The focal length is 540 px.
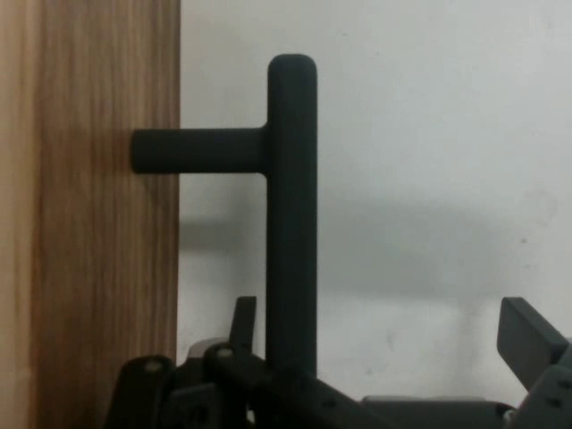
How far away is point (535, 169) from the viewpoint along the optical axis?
0.733 ft

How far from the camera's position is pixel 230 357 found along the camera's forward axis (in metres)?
0.127

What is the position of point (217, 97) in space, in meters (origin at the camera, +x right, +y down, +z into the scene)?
(-0.030, -0.051, 0.236)

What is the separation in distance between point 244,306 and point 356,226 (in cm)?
7.9

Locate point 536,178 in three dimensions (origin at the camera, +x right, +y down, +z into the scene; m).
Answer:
(0.102, -0.015, 0.223)

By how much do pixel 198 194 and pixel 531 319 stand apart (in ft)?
0.457

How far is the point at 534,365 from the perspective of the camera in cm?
15.0

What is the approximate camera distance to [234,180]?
23.4 centimetres

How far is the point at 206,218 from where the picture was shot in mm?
234

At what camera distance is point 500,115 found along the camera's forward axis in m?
0.226

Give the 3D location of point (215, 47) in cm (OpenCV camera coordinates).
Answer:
(-3.1, -7.3, 23.7)

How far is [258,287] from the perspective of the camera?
230 millimetres

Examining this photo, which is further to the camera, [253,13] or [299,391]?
[253,13]

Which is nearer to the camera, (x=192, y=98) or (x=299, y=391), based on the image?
(x=299, y=391)

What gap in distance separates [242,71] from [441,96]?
8.5cm

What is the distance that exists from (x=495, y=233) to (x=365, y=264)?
0.054 metres

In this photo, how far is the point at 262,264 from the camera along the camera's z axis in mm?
231

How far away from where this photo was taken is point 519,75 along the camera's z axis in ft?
0.740

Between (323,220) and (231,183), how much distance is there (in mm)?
43

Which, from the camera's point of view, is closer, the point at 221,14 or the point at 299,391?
the point at 299,391

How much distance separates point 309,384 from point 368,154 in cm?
13.8
